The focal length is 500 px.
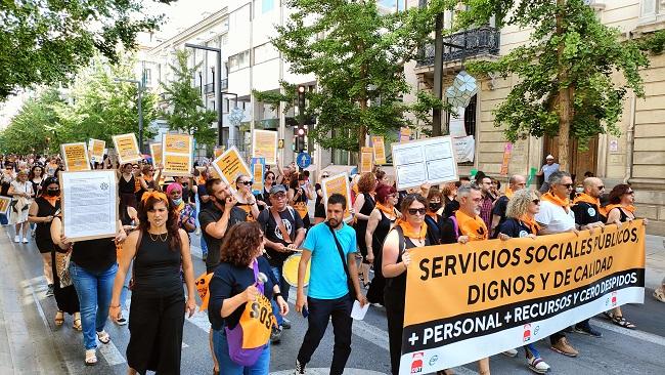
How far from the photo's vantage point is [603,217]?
6.34 m

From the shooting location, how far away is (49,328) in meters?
5.83

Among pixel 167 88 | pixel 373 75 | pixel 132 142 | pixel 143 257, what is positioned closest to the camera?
pixel 143 257

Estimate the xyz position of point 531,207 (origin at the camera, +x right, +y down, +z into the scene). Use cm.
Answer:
(188, 19, 477)

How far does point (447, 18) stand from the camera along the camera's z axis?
808 inches

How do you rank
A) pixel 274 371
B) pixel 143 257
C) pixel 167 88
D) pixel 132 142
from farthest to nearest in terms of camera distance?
pixel 167 88 > pixel 132 142 > pixel 274 371 > pixel 143 257

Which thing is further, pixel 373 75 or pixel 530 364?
pixel 373 75

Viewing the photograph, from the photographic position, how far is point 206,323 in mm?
6109

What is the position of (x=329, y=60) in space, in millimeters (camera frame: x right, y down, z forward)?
(-85, -4197, 16750)

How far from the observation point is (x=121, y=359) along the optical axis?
4953 millimetres

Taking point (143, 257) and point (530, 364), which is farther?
point (530, 364)

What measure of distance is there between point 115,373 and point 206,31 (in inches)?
1707

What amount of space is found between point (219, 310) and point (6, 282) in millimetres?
6554

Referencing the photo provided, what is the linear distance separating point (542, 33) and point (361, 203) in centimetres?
608

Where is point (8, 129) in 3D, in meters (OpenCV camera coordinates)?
(-47.48, -8.48, 73.94)

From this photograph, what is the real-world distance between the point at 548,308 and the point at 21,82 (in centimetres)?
1245

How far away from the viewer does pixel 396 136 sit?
824 inches

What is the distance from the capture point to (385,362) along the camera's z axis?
16.5ft

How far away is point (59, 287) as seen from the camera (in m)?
5.51

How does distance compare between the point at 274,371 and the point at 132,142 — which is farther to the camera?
the point at 132,142

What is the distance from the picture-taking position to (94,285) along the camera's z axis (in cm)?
493

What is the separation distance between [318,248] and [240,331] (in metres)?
1.25

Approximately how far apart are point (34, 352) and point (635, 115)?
598 inches
